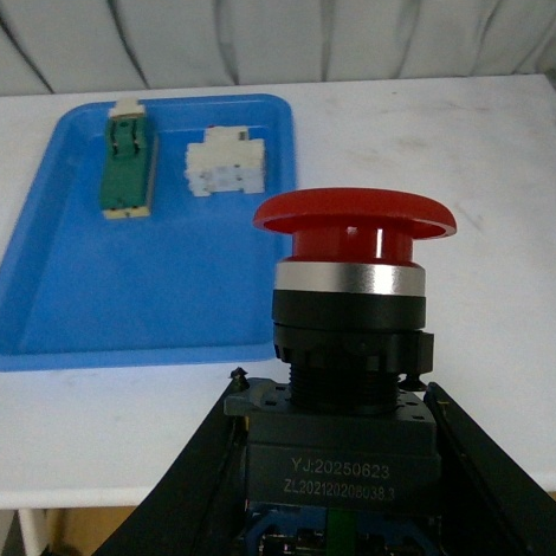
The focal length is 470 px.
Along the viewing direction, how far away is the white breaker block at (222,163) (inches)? The camera is 18.7 inches from the white breaker block at (222,163).
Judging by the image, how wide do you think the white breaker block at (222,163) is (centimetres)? Probably around 8.0 centimetres.
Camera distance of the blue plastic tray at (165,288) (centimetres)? 43.3 centimetres from the camera.
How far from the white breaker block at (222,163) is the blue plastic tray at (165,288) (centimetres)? That's roughly 13.9 centimetres.
